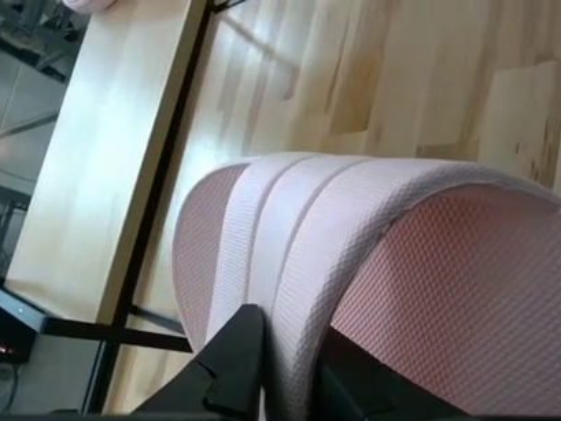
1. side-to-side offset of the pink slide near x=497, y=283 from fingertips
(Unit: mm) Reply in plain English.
Just about 65 mm right.
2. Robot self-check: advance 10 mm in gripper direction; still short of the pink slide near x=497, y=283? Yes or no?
yes
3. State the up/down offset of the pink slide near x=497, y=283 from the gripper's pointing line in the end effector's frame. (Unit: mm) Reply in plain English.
That's 3 mm up, gripper frame.
